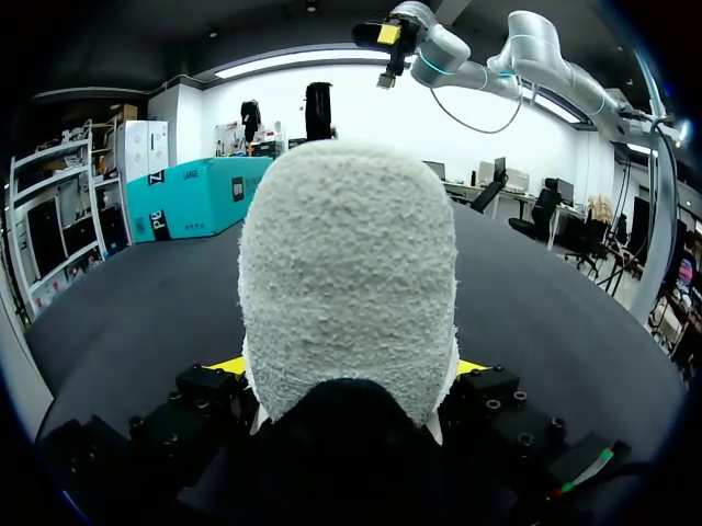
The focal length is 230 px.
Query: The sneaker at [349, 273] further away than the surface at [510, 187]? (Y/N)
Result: N
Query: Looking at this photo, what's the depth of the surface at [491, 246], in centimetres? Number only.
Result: 35.8
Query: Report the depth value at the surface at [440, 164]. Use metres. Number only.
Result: 2.704
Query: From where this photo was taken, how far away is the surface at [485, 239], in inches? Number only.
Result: 15.5
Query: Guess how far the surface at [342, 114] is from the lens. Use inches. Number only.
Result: 104.8
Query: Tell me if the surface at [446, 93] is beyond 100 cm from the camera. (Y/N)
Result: Y
